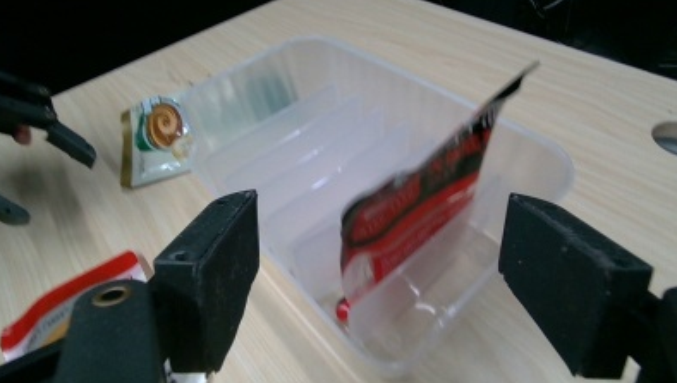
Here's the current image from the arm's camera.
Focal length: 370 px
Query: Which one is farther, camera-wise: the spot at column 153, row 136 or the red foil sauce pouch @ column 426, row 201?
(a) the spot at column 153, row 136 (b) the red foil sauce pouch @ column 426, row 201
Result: (a)
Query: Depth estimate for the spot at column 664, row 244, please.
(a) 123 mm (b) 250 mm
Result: (b)
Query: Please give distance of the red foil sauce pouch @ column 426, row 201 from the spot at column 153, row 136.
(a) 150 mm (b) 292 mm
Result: (b)
